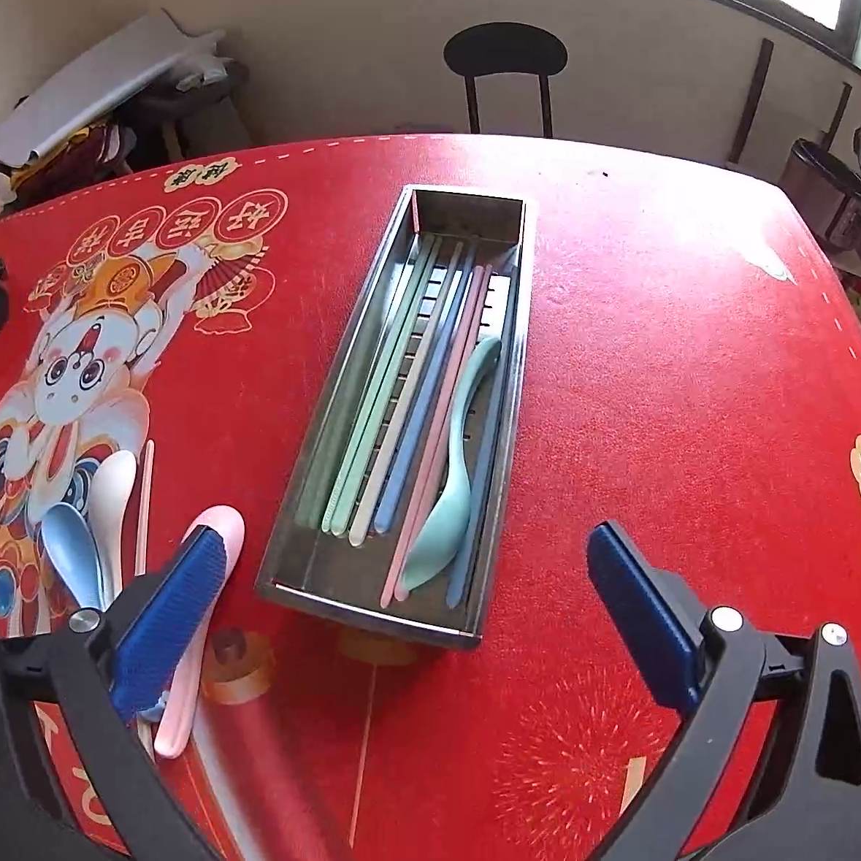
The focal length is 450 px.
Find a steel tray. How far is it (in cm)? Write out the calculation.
Pixel: (332, 387)
Edges: (322, 392), (513, 429)
Size in pixels = √((513 - 322)² + (429 - 392)²) = 195 px
Real size ≈ 9.4 cm
Depth = focal length × real size / size in pixels = 450 × 9.4 / 195 = 21.7 cm
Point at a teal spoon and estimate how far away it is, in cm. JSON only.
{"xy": [455, 484], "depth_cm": 20.1}
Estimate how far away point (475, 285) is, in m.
0.297
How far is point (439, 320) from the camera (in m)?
0.291
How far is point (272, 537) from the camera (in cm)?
18.6
